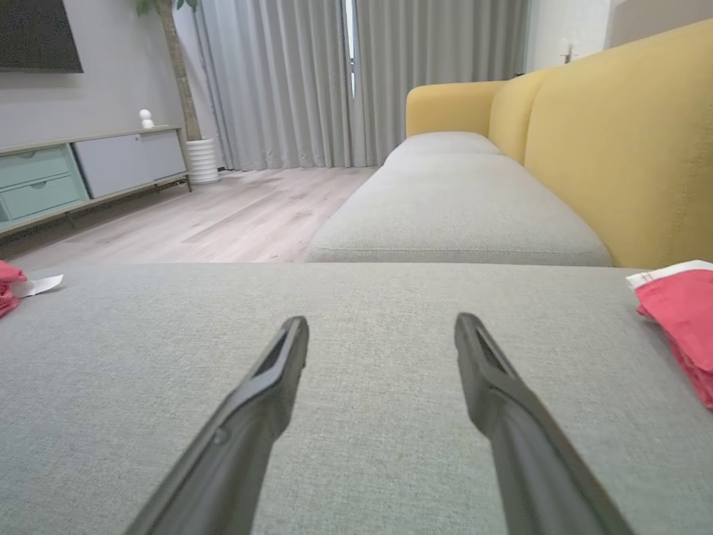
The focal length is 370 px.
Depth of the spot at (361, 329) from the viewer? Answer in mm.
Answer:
Roughly 317 millimetres
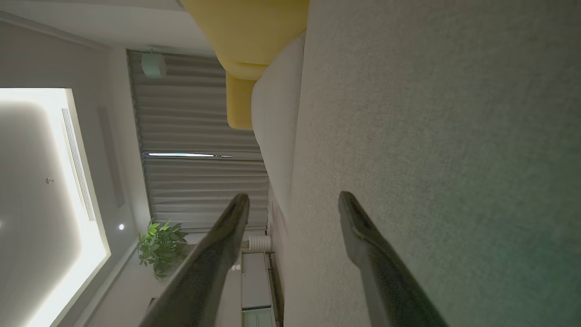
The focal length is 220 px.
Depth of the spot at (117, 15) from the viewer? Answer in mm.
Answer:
Roughly 1548 millimetres
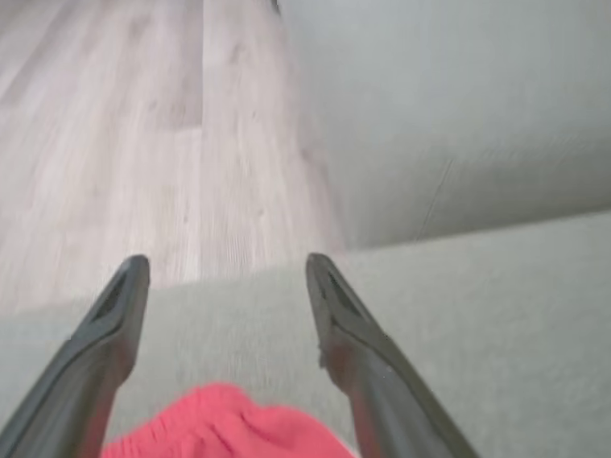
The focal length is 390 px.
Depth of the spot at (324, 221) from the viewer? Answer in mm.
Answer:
Roughly 801 millimetres
